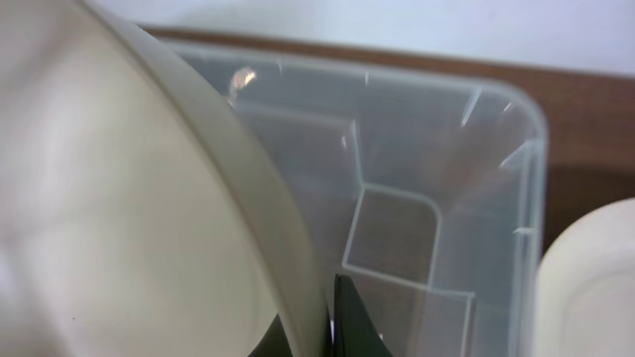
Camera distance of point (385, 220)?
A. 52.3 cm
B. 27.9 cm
B.
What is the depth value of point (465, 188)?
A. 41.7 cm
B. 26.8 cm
B.
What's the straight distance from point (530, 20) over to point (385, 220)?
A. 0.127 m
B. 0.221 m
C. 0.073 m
B.
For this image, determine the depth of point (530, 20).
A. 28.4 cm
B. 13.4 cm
A.
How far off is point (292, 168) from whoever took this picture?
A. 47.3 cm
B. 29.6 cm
B.
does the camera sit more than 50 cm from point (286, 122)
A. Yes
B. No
B.
